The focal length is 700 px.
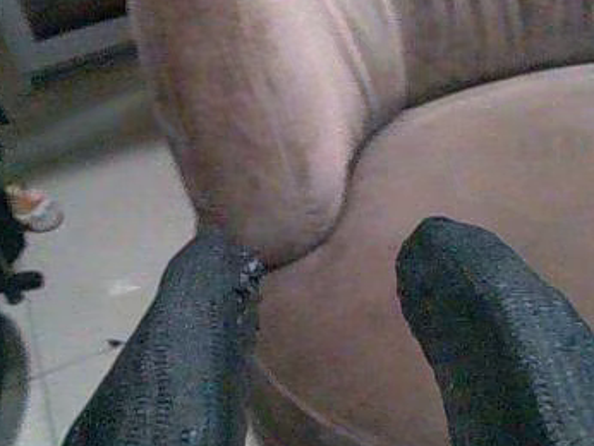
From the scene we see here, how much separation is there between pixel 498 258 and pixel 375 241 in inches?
21.39

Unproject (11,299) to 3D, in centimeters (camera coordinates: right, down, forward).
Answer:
(-47.1, 12.5, 112.3)

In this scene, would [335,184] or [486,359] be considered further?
[335,184]

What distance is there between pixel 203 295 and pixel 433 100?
75.7 cm

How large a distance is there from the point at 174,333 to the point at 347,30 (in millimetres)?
623

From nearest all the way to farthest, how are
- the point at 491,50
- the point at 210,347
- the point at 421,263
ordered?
the point at 210,347
the point at 421,263
the point at 491,50

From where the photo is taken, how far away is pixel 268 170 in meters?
0.559

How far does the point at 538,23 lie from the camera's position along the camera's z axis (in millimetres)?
782

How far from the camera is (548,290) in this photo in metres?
0.078

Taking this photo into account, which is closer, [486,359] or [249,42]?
[486,359]

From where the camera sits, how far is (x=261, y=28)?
53.8 cm

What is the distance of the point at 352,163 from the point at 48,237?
0.731 metres

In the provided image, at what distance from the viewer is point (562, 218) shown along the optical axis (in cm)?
60.5

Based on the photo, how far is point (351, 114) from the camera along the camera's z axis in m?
0.673

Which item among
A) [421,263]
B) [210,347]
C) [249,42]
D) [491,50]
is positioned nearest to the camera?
[210,347]

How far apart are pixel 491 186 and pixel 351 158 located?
5.51 inches

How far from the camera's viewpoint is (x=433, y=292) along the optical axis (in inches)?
3.66

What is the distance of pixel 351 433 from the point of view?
1.710 ft

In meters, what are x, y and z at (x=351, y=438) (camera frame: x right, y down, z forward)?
(0.040, 0.162, 0.521)

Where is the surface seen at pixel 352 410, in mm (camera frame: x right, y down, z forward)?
(42, 142, 525)

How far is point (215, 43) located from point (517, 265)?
0.470 m

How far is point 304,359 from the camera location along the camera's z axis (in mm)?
560
